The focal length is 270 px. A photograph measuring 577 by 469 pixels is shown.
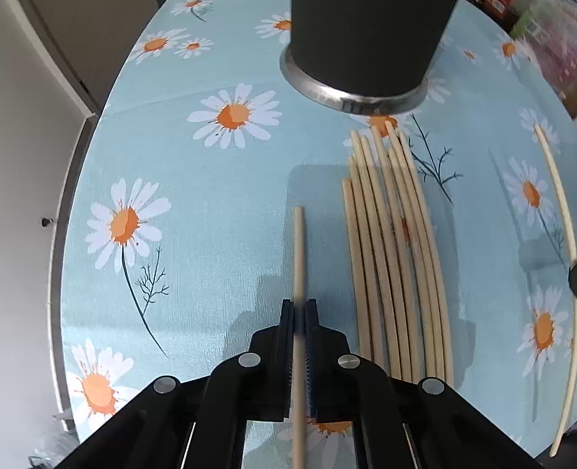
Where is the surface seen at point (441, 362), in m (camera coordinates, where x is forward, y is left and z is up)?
(0.116, -0.081, -0.068)

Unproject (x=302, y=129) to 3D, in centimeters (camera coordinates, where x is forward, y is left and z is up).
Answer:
(16.4, -0.8, 6.7)

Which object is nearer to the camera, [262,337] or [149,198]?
[262,337]

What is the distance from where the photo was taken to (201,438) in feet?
0.159

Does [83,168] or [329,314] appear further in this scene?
[83,168]

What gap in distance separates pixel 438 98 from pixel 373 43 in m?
0.092

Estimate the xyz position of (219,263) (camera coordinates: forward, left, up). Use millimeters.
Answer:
(138, 36, -15)

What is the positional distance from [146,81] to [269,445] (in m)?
0.278

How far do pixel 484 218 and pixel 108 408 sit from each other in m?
0.264

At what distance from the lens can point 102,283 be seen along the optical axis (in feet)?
0.441

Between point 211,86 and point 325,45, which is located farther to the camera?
point 211,86

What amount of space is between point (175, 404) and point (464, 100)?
0.272m

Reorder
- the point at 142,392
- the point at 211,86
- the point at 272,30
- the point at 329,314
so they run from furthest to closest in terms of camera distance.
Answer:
the point at 272,30 > the point at 211,86 > the point at 329,314 > the point at 142,392

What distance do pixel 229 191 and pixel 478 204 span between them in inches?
6.22

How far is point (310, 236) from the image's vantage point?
0.142 meters

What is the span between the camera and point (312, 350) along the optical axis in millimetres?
85

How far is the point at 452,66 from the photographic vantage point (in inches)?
7.65

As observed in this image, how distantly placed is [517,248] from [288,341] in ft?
0.539

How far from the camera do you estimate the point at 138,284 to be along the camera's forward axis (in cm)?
13.5

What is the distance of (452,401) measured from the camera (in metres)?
0.055

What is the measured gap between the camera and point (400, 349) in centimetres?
12.0

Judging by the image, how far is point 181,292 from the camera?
0.133 meters

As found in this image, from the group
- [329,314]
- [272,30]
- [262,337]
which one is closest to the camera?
[262,337]
